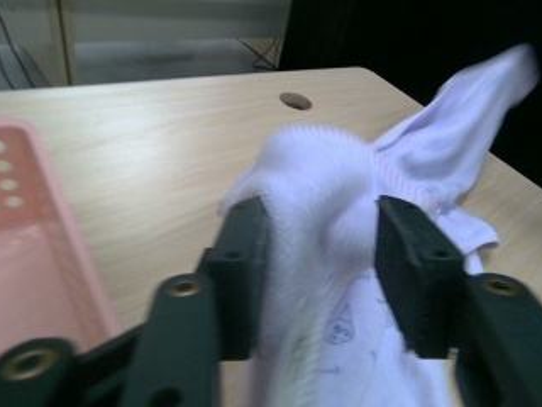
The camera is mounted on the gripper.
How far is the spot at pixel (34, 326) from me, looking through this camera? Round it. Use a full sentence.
From the viewpoint of this photo, the spot at pixel (34, 326) is 23 cm away.
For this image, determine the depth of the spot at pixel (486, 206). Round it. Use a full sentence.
From the lens, the spot at pixel (486, 206) is about 45 cm away.
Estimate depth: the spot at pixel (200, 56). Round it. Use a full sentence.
The z-distance from the camera to the spot at pixel (200, 56) is 206 cm.
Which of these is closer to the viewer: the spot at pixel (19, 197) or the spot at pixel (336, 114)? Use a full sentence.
Between the spot at pixel (19, 197) and the spot at pixel (336, 114), the lens is nearest to the spot at pixel (19, 197).
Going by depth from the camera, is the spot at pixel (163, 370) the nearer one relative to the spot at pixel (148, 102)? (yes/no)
yes
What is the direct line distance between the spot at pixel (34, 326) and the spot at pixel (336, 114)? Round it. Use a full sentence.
The 3D distance between the spot at pixel (34, 326) and the spot at pixel (336, 114) comes to 44 cm.
